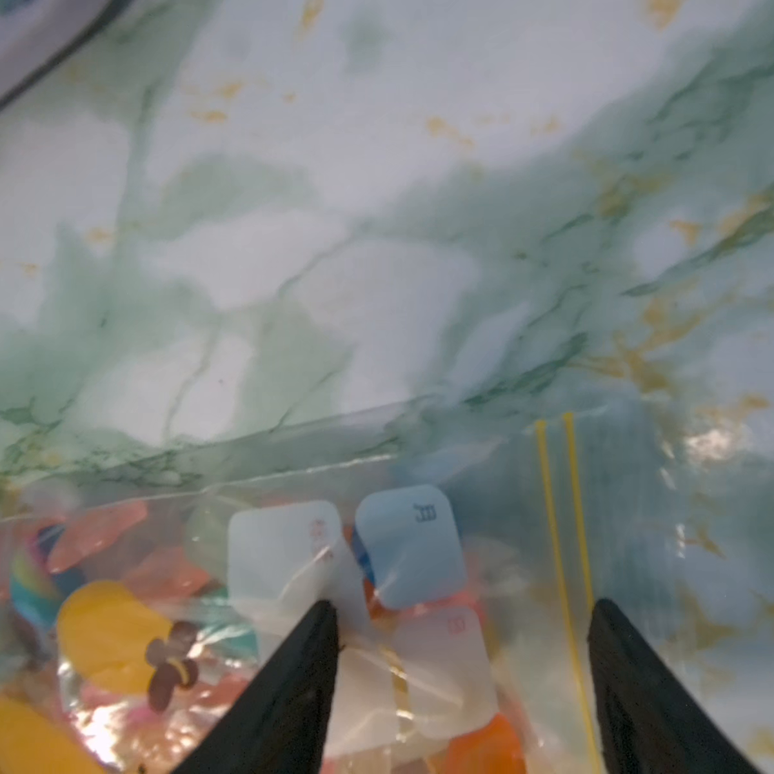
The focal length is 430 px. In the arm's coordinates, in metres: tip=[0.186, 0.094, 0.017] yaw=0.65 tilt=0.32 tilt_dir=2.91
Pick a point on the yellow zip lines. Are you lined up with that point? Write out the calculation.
Yellow zip lines: at (565, 536)
Spot straight below the gripper: (461, 593)
Offset right in the picture ≈ 0.023 m
Offset up in the picture ≈ 0.017 m
Picture right, in the arm's axes = (cos(yaw), sin(yaw)) = (cos(0.65), sin(0.65)) = (0.796, 0.605)
Picture up, in the arm's axes = (-sin(yaw), cos(yaw)) = (-0.605, 0.796)
Move = offset right · picture right + offset up · picture up = 0.023 · (0.796, 0.605) + 0.017 · (-0.605, 0.796) = (0.008, 0.027) m
Goal = tip + move = (0.186, 0.094) + (0.008, 0.027) = (0.194, 0.121) m
Length of the move = √(0.008² + 0.027²) = 0.028 m
Lined up (within 0.02 m)? 0.028 ≥ 0.02, so no
